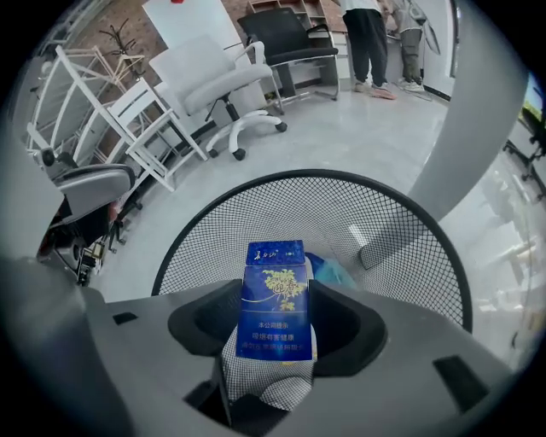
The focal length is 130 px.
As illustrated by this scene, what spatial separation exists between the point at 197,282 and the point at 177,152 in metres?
1.907

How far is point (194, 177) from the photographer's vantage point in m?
0.786

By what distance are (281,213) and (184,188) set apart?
0.743 metres

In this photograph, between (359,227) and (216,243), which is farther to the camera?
(216,243)

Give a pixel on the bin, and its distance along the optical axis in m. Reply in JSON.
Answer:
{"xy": [290, 201], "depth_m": 0.425}

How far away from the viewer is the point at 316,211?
14.79 inches

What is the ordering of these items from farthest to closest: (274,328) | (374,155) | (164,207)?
(164,207)
(374,155)
(274,328)

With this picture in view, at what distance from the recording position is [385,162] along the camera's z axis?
0.374 m

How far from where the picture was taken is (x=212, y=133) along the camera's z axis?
4.229 feet

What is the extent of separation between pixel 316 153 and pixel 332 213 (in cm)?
30.7

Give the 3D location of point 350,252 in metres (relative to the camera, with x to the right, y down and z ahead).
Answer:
(0.190, 0.080, 0.291)

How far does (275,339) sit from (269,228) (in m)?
0.336

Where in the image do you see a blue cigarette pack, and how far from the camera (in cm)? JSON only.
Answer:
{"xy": [275, 299], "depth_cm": 9.4}

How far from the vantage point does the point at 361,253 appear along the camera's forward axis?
274mm

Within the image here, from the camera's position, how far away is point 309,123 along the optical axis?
668mm

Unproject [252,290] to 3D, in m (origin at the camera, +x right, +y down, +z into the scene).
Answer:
(-0.018, 0.058, 0.098)

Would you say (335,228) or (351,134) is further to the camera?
(351,134)

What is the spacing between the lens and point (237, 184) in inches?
22.26

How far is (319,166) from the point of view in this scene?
0.462m

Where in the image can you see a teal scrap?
(333, 271)
